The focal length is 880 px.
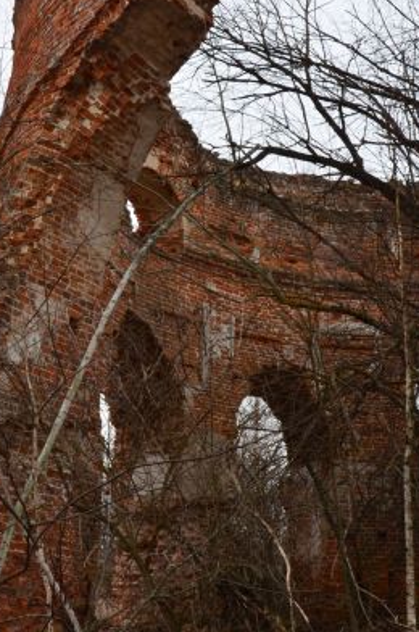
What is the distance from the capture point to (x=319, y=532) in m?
10.6

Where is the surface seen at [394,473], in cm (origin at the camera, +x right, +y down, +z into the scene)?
(158, 134, 773)

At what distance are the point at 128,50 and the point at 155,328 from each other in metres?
4.94

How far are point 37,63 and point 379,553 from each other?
7.26 meters

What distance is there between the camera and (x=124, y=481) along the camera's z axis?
522 cm

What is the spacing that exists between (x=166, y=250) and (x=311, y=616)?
15.4ft

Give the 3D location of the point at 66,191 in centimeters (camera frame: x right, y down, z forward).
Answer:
(-103, -90, 627)

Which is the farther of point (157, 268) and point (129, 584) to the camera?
point (157, 268)

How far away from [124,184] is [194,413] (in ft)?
9.18

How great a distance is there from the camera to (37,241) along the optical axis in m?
6.00

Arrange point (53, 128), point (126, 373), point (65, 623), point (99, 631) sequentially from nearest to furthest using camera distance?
point (65, 623), point (99, 631), point (53, 128), point (126, 373)

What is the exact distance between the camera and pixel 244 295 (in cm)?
1202

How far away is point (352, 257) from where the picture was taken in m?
12.0

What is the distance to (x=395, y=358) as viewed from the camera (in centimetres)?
725

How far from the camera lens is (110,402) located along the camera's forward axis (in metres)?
6.93

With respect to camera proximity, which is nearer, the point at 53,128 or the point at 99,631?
the point at 99,631

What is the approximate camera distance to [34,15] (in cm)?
750

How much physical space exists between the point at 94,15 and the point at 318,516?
5.81m

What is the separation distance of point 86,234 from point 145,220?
476cm

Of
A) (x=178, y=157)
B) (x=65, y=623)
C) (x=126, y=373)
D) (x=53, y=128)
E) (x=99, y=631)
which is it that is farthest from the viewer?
(x=178, y=157)

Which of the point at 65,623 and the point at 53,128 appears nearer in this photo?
the point at 65,623

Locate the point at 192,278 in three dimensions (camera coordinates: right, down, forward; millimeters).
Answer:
(-227, -509, 11642)

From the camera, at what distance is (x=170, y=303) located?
444 inches
